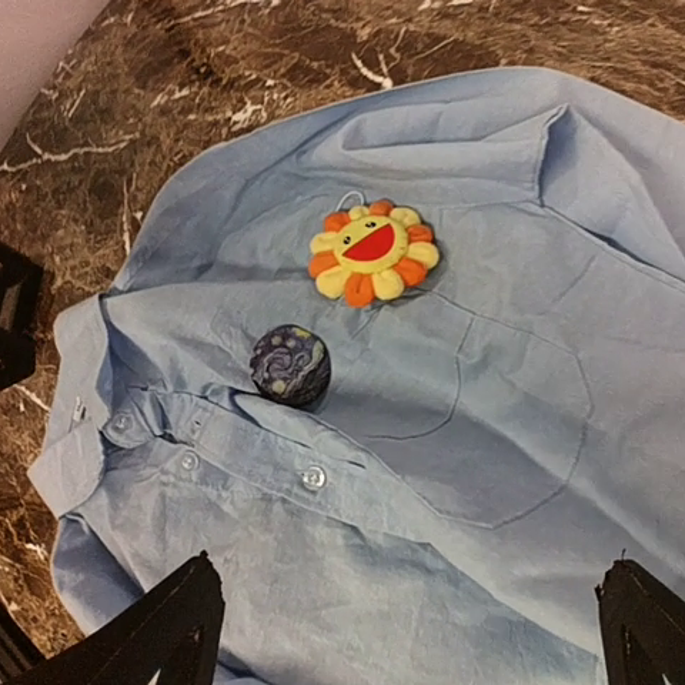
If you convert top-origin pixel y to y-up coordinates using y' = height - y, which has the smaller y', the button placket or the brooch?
the button placket
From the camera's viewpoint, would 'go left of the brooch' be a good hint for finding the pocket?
no
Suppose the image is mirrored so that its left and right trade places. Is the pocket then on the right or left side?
left
